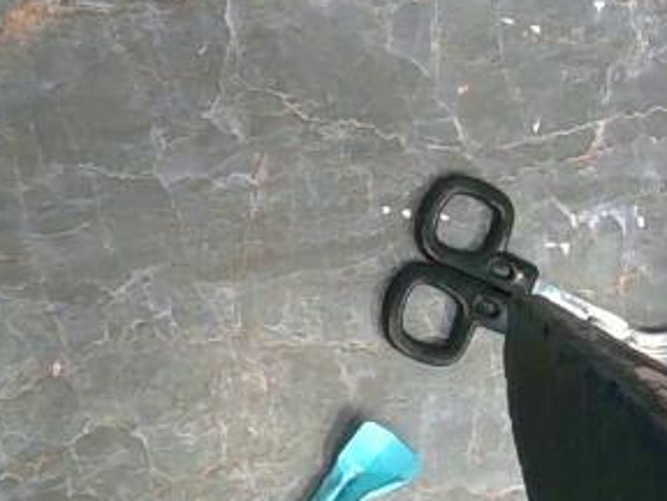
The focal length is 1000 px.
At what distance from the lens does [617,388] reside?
111 mm

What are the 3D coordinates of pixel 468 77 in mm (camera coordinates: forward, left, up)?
(335, -44, 57)

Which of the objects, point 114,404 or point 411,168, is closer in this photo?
point 114,404

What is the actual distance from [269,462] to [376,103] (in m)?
0.12

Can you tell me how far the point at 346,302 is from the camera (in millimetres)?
326

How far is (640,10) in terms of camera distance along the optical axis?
14.07 inches

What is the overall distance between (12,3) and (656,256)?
0.24m

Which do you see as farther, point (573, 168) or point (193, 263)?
point (573, 168)

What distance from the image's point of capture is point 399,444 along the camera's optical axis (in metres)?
0.32

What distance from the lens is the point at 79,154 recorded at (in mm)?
291

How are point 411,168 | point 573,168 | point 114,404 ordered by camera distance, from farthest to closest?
point 573,168 > point 411,168 > point 114,404

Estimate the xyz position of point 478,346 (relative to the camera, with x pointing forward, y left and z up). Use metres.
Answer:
(0.345, -0.047, -0.032)

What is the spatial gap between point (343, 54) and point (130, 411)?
0.13 m

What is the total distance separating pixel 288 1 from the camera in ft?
1.02

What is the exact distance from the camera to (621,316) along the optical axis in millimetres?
364

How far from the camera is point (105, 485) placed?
0.30 metres

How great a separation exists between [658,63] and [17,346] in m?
0.24

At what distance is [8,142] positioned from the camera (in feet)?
0.93

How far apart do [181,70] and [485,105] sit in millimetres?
104

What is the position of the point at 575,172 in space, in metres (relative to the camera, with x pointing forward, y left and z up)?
(0.353, -0.082, 0.027)

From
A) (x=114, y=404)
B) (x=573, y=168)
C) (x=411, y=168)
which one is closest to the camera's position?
(x=114, y=404)

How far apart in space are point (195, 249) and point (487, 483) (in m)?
0.13

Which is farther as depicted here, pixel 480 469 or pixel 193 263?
pixel 480 469
